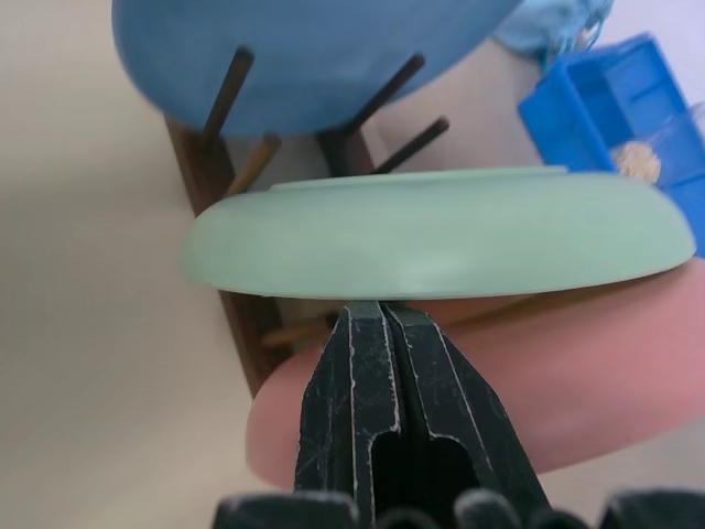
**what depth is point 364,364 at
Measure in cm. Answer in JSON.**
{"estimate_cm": 6.8}

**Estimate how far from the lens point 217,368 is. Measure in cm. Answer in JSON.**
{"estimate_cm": 22.4}

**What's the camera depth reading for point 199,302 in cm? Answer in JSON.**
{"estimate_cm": 22.7}

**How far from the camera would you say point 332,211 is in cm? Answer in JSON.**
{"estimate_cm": 10.5}

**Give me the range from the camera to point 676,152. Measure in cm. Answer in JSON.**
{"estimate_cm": 42.4}

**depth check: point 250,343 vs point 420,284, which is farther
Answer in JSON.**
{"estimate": "point 250,343"}

